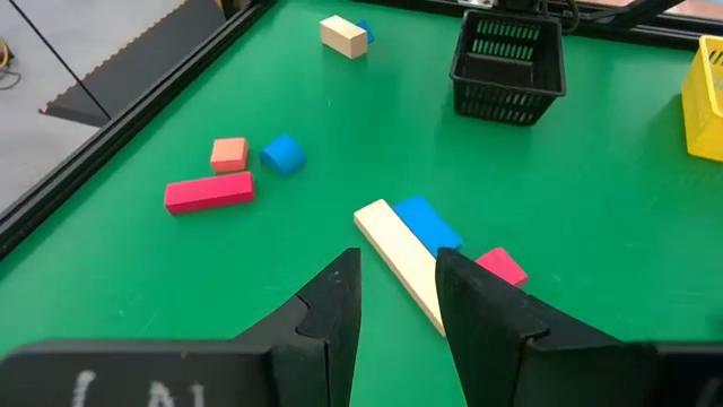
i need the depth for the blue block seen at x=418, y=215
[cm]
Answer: 30.6
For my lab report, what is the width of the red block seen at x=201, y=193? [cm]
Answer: 2.7
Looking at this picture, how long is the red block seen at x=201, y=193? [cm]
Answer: 7.7
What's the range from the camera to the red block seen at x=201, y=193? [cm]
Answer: 32.2
